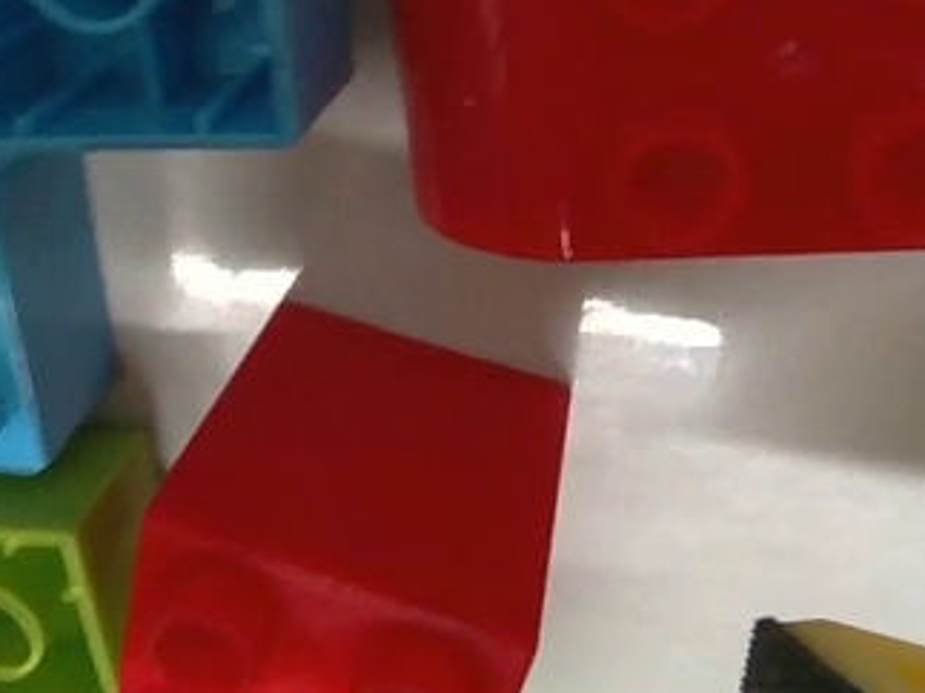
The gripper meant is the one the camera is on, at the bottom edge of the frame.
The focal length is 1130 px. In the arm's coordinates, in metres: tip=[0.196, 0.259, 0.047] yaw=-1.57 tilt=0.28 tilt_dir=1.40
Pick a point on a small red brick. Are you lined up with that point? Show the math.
Small red brick: pixel (347, 585)
Going straight down, the gripper lands at: (314, 668)
Offset right in the picture ≈ 0.004 m
Offset up in the picture ≈ 0.013 m
Picture right, in the arm's axes = (cos(yaw), sin(yaw)) = (cos(-1.57), sin(-1.57)) = (0.001, -1.000)
Picture up, in the arm's axes = (-sin(yaw), cos(yaw)) = (1.000, 0.001)
Move = offset right × picture right + offset up × picture up = 0.004 × (0.001, -1.000) + 0.013 × (1.000, 0.001) = (0.013, -0.004) m
Goal = tip + move = (0.196, 0.259) + (0.013, -0.004) = (0.209, 0.255) m
Length of the move = √(0.013² + (-0.004)²) = 0.014 m
Lined up (within 0.02 m)? 0.014 < 0.02, so yes
